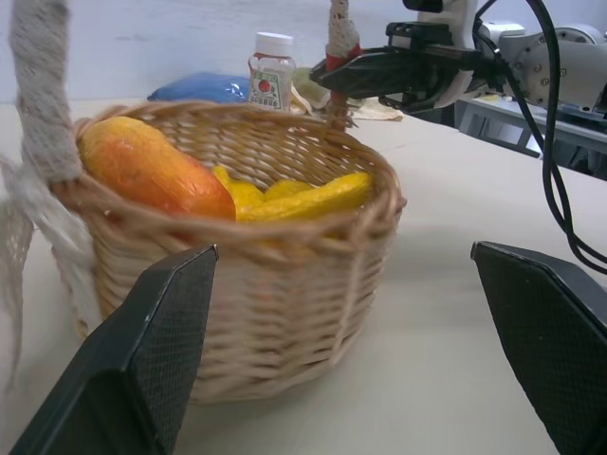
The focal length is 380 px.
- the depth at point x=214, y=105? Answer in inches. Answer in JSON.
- {"result_in": 11.9}
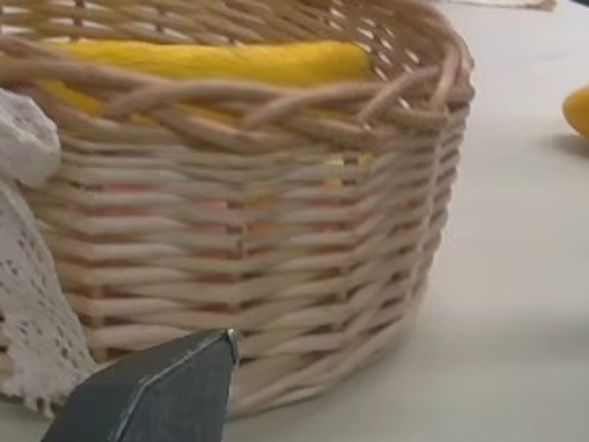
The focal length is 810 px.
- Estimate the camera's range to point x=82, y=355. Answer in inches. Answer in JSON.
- {"result_in": 8.0}
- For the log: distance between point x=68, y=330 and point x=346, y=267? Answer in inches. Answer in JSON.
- {"result_in": 2.8}
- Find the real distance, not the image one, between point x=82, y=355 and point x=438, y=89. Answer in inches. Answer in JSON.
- {"result_in": 4.5}
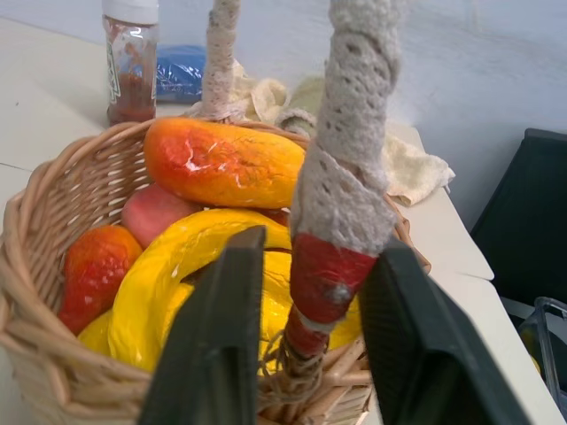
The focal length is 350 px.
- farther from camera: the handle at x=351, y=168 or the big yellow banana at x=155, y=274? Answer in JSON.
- {"result": "big yellow banana"}
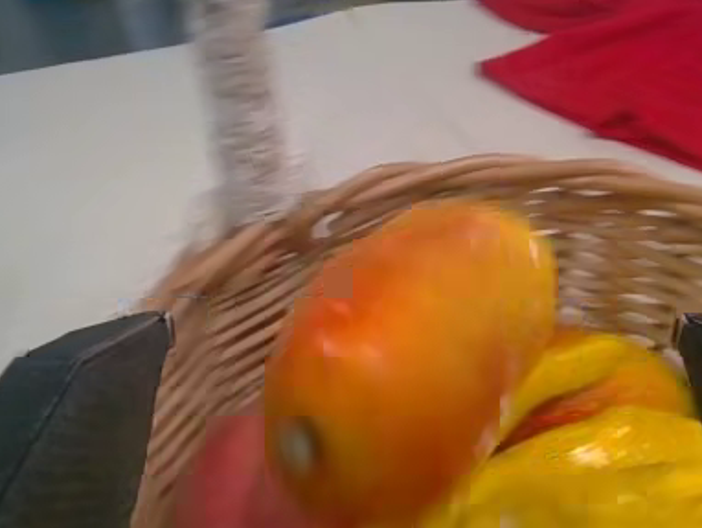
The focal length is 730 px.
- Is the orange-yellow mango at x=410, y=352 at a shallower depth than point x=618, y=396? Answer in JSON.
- {"result": true}
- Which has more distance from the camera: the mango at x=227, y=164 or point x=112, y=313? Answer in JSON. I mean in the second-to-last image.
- {"result": "mango at x=227, y=164"}
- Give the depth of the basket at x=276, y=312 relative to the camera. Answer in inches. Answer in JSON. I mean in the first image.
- {"result_in": 6.2}
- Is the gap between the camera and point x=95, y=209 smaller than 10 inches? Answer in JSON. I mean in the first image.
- {"result": true}
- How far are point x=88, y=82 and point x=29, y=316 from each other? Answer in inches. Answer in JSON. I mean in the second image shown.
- {"result_in": 2.3}
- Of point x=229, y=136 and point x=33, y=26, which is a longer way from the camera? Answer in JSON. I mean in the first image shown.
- {"result": "point x=229, y=136"}
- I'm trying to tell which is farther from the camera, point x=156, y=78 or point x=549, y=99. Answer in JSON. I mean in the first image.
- {"result": "point x=156, y=78"}
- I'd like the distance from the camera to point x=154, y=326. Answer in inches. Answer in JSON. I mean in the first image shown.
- {"result_in": 2.5}
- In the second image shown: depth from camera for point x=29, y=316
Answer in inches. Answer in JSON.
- {"result_in": 7.9}
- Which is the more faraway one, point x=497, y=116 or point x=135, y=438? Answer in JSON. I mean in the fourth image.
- {"result": "point x=497, y=116"}
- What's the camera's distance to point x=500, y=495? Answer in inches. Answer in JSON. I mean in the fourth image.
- {"result_in": 6.4}
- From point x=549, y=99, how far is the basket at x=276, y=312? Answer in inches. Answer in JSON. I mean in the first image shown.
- {"result_in": 10.0}
